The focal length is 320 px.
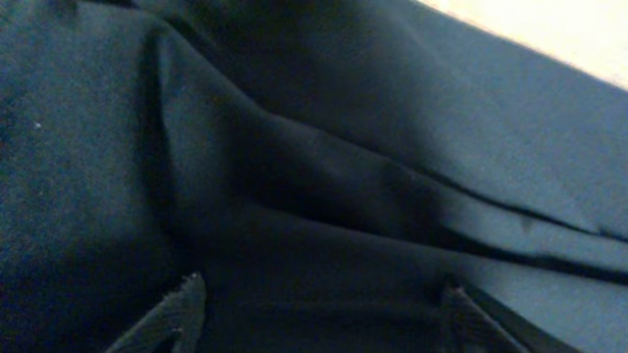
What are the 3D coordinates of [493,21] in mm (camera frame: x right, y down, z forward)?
(78, -69, 140)

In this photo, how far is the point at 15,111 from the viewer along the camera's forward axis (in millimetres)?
96

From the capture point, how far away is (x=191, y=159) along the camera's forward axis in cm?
10.6

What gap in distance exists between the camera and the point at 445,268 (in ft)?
0.384

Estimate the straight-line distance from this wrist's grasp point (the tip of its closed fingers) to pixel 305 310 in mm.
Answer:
17

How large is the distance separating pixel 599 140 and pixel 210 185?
0.171m

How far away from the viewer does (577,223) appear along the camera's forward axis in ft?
0.438

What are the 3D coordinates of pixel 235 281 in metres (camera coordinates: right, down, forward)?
(-0.026, 0.034, 0.104)

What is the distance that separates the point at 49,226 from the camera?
0.305 ft

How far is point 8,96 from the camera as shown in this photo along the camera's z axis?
0.096 metres

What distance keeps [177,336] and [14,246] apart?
0.175ft

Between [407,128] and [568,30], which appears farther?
[568,30]

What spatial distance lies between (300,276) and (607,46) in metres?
0.185

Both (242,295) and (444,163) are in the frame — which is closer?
(242,295)

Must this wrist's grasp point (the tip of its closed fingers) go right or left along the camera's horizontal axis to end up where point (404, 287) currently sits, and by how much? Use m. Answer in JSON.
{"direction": "right", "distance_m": 0.032}

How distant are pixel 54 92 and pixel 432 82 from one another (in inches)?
5.25

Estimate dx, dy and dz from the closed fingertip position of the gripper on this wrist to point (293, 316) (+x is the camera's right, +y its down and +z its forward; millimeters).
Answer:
(-7, 13, 11)

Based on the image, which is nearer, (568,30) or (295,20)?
(295,20)

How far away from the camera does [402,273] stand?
0.372 feet

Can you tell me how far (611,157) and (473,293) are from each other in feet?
0.407

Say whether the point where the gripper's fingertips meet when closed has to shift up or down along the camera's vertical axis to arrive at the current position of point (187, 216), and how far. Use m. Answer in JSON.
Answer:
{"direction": "up", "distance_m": 0.021}

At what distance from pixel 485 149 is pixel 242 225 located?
0.100 meters

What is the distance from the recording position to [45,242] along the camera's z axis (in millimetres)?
92

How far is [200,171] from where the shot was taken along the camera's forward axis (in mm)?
106

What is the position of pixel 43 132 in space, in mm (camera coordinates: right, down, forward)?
(-85, -14, 98)
